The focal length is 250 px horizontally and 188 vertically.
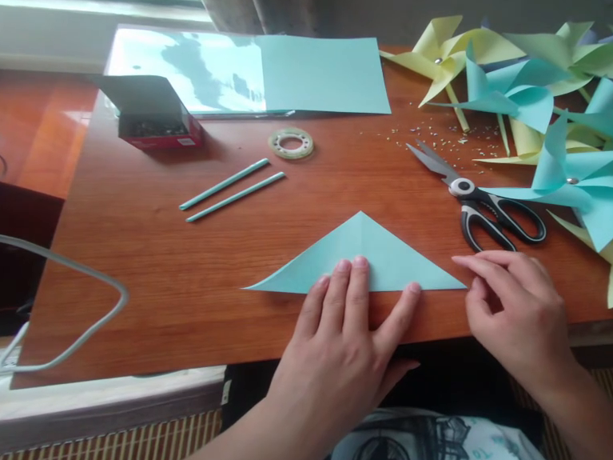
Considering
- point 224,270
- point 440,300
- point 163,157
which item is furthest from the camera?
point 163,157

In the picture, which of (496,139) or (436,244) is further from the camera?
(496,139)

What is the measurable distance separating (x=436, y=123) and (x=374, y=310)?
0.29m

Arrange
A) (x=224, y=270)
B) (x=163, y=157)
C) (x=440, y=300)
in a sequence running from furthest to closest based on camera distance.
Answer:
(x=163, y=157) → (x=224, y=270) → (x=440, y=300)

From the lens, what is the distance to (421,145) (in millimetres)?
262

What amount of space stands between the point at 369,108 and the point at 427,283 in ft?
0.90

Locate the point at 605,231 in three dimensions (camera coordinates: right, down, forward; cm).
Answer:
(28.0, 0.3, 16.9)

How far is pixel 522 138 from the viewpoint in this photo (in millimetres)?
240

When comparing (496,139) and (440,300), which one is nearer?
(440,300)

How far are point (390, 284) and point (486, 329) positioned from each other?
0.308ft

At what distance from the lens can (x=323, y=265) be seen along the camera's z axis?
24.1 cm

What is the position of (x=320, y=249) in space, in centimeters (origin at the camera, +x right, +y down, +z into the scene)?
(1.4, 2.5, 24.4)

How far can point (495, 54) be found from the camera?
25.3 cm

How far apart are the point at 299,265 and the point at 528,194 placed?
10.25 inches

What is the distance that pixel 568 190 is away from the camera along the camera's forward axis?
19.1 centimetres

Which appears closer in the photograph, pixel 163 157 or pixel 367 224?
pixel 367 224

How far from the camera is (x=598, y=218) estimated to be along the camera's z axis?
7.00 inches

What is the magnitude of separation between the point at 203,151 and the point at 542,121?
368 millimetres

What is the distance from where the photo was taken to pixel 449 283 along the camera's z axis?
0.708ft

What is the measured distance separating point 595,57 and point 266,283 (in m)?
0.52

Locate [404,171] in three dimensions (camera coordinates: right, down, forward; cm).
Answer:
(10.5, -8.5, 26.2)

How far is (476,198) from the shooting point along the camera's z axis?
23.1 centimetres

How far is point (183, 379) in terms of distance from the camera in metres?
0.46
